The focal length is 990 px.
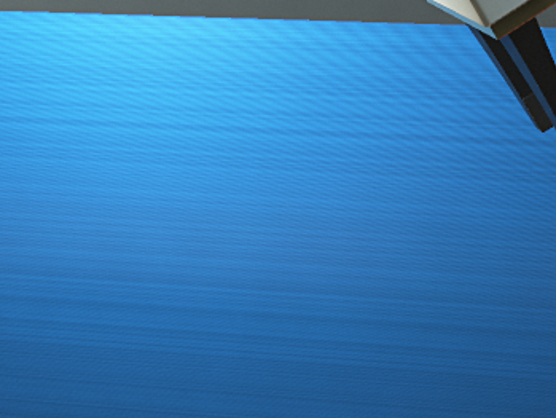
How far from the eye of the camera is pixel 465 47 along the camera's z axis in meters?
0.921

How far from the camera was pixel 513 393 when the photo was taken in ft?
3.293

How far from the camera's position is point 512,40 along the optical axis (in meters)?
0.340

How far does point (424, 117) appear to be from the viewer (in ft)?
3.084

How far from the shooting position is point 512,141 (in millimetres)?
939
